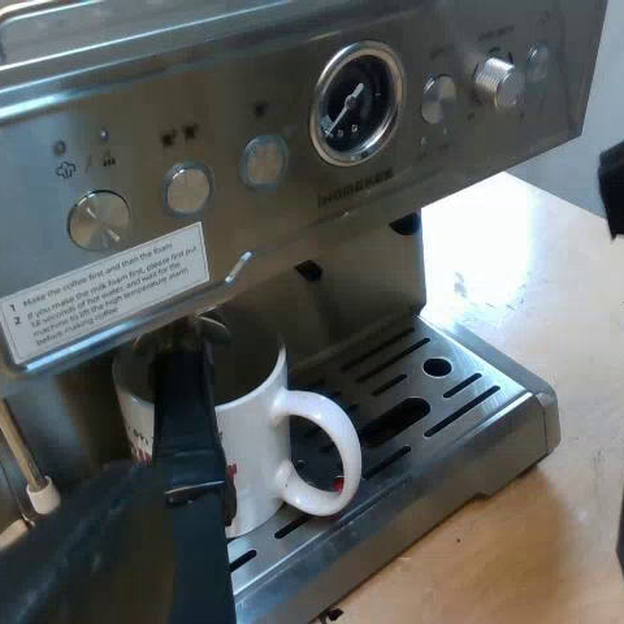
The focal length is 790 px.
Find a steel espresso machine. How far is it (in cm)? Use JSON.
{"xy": [248, 152], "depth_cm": 26.1}
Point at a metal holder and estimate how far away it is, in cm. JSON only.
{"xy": [447, 423], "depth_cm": 47.6}
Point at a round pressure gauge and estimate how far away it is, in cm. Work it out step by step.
Position in the image: (358, 94)
Endpoints: (346, 165), (368, 41)
Size in the image = sqrt((368 - 346)^2 + (165 - 41)^2) = 126 px
Real size ≈ 4.4 cm
Depth = focal length * real size / size in the image = 790 * 4.4 / 126 = 27.6 cm
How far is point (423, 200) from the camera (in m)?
0.34
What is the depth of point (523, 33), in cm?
32.8
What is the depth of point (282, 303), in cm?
47.0
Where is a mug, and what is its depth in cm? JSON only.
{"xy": [258, 403], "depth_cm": 36.0}
